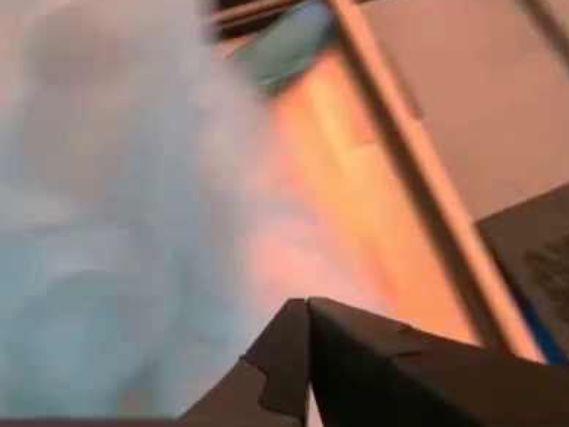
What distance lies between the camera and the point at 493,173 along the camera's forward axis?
134.7 cm

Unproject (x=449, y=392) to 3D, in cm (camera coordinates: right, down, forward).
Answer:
(1.7, 1.9, 5.0)

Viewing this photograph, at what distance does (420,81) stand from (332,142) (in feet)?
3.605

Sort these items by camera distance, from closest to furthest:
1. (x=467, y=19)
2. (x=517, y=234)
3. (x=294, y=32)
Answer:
(x=294, y=32) → (x=517, y=234) → (x=467, y=19)

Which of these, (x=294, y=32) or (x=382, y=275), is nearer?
(x=382, y=275)

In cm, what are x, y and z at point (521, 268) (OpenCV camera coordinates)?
(32.0, 7.5, 65.5)

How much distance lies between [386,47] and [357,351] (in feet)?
5.411

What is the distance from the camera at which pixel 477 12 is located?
64.76 inches

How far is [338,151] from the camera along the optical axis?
0.528 meters

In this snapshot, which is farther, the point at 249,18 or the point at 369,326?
the point at 249,18

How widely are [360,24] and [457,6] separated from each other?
125.4 centimetres

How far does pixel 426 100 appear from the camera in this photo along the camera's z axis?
148.0cm

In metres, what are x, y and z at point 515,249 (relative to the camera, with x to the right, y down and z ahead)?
(0.317, 0.050, 0.667)

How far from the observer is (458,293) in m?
0.447

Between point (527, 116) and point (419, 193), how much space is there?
3.724 feet

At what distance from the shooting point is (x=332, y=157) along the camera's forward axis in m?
0.526

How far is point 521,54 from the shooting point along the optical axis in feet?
5.085

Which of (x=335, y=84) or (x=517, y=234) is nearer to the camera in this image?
(x=335, y=84)

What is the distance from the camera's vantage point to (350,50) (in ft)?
1.917

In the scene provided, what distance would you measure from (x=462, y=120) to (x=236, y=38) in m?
1.017

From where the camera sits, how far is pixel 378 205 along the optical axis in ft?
1.626

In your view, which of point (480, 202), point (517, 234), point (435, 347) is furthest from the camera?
point (480, 202)

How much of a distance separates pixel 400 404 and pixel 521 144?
1500 millimetres
